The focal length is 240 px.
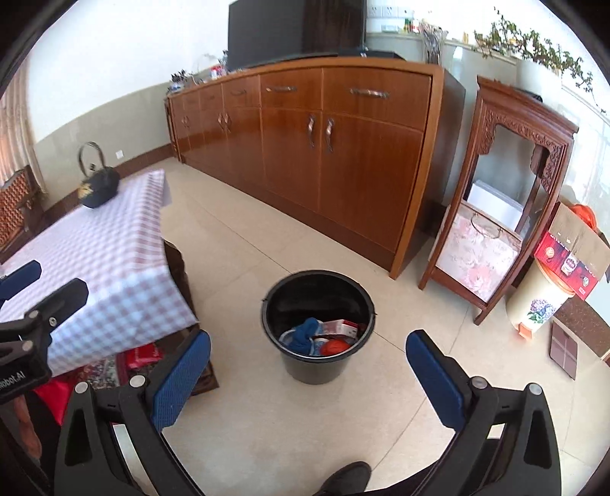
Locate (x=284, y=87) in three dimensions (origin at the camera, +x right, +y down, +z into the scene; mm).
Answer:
(-94, -709, 750)

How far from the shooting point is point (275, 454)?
0.44 metres

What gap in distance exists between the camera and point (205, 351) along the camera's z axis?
98 millimetres

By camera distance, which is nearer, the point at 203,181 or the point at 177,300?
the point at 177,300

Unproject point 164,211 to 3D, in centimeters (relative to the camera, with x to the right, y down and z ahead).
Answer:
(-93.7, -33.4, 129.7)

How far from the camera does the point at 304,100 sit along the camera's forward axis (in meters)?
0.73

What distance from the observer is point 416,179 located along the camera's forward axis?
2.030ft

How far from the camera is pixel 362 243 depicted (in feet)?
3.06

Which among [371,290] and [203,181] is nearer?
[371,290]

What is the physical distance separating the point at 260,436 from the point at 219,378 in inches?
8.24

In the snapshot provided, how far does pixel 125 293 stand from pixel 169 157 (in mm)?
2814

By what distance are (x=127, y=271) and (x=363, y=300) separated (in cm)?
46.9

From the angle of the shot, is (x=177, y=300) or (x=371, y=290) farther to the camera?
(x=371, y=290)

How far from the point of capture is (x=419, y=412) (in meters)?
0.50

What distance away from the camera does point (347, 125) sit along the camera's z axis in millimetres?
683

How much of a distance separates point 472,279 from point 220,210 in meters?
1.28

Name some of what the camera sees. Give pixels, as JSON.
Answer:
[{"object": "round black plastic bucket", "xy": [318, 366]}]

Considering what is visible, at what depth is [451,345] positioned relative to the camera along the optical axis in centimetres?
65.2
